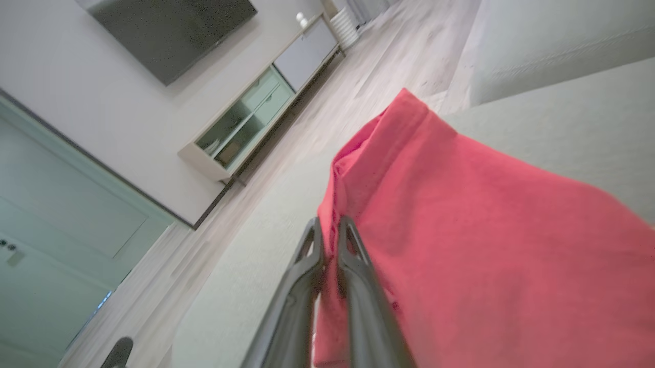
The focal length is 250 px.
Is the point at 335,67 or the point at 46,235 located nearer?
the point at 46,235

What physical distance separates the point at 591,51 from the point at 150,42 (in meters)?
2.43

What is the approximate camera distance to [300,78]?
7.691ft

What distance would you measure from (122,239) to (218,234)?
1269 mm

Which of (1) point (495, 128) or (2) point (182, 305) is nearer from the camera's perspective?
(1) point (495, 128)

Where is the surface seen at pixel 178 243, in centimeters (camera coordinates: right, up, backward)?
(-130.9, -34.2, -219.1)

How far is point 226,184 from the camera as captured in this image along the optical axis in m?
2.25

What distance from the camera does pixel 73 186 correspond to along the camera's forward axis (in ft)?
6.64

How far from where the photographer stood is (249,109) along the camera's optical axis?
2.01m

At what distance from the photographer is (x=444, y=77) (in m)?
1.17

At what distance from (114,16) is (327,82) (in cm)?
171.4

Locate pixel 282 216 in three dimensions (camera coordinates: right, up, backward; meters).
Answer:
(-0.080, -0.022, -0.445)

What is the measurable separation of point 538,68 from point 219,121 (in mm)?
2071

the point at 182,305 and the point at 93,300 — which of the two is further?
the point at 93,300

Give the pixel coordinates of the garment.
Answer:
(460, 230)

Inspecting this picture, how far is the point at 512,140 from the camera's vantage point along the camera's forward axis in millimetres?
236

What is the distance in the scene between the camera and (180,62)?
1.92 m

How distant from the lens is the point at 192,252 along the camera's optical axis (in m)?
1.83
